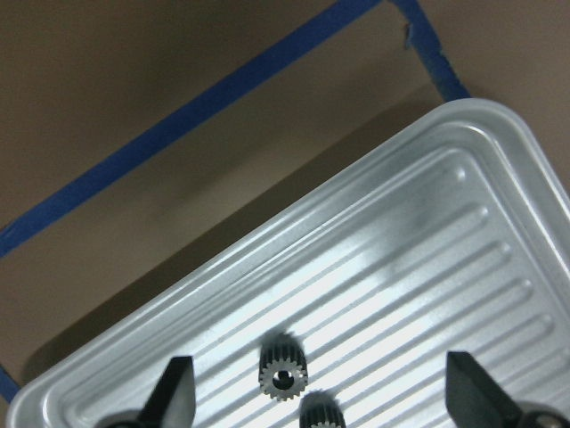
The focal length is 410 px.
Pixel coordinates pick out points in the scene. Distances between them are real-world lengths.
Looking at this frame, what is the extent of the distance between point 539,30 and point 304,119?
0.330 ft

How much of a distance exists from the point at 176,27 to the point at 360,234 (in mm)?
113

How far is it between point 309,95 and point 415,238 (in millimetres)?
75

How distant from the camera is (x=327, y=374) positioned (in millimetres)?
189

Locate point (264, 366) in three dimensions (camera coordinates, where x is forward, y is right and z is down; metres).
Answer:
(0.178, -0.011, 0.067)

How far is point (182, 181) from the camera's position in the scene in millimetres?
174

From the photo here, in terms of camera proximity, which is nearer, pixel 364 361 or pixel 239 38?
pixel 239 38

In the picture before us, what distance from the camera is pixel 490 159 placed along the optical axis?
170 millimetres

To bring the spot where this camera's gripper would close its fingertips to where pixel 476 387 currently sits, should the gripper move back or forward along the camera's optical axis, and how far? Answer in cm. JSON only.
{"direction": "back", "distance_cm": 3.8}

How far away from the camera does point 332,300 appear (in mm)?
182

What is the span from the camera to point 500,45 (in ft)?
0.542

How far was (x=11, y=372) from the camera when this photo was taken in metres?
0.190

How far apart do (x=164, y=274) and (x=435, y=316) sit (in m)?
0.122

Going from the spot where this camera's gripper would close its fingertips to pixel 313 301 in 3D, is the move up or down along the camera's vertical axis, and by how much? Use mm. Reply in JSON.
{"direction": "up", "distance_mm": 20}

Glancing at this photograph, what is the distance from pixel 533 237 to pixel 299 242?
10.0 cm

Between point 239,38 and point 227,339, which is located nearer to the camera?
point 239,38

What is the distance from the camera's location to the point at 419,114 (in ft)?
0.556

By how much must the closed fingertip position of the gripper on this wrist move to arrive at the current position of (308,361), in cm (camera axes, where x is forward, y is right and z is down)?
(2.8, -0.2, 0.8)

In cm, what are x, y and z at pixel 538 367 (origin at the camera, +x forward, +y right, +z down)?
(18.8, 11.4, 7.2)

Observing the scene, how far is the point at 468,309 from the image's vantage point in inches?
7.20

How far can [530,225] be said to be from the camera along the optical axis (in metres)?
0.175

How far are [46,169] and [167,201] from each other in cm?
5.3

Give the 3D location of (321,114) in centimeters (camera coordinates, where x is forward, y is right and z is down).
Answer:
(17.0, 1.3, -4.0)

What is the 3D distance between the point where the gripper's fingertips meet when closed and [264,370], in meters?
0.028
